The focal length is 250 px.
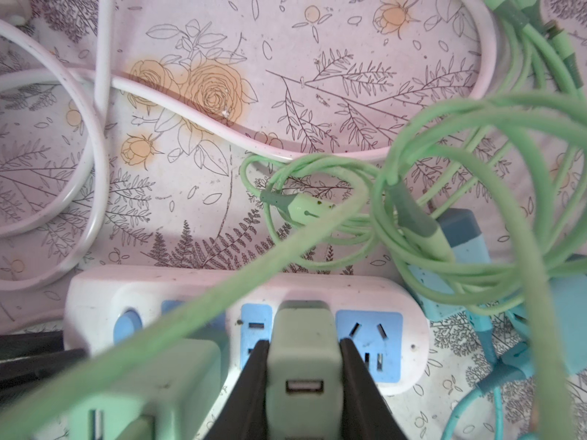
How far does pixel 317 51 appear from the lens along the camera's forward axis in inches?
5.82

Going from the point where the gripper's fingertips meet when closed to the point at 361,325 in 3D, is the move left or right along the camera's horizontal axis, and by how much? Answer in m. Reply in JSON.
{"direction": "right", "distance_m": 0.029}

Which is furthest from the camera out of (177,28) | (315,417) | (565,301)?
(177,28)

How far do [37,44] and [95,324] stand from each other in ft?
0.471

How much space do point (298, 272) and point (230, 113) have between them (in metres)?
0.101

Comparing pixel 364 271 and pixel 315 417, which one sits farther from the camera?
pixel 364 271

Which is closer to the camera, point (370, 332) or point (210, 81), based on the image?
point (370, 332)

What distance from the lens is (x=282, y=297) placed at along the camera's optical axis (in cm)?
12.5

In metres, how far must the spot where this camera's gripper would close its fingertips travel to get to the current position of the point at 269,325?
0.034

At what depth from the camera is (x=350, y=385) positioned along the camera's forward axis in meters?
0.074

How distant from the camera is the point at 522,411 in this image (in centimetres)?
14.9

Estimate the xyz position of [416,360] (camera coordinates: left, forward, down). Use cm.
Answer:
(-6.3, 12.3, 6.7)

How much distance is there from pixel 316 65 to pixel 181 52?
0.084 meters

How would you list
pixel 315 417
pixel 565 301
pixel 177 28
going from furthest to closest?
pixel 177 28 > pixel 565 301 > pixel 315 417

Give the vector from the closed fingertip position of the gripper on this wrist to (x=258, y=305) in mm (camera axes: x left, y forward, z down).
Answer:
(23, 30, -9)

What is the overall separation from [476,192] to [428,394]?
121 millimetres

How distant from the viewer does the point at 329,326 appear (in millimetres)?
94

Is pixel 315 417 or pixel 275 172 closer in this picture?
pixel 315 417

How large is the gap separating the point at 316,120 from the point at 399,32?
2.74 inches

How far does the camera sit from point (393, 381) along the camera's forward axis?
0.124 meters

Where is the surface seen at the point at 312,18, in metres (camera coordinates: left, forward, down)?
(-0.012, 0.147, -0.114)

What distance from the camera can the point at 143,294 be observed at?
0.133 metres

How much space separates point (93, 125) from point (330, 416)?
0.593 feet

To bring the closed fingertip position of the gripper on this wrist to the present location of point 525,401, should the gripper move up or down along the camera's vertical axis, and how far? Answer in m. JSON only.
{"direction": "down", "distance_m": 0.056}

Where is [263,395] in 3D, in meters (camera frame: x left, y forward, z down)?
(0.009, 0.079, 0.051)

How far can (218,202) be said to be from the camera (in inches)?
6.20

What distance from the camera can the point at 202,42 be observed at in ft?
0.503
